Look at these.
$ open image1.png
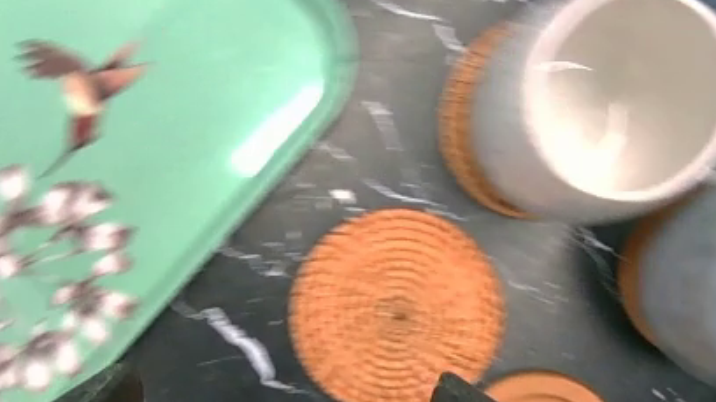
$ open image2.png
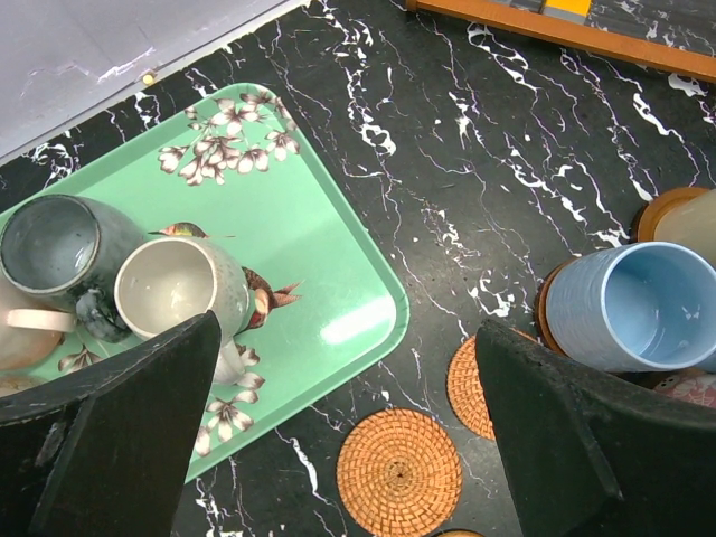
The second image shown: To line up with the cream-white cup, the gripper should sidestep left.
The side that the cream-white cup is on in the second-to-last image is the right.
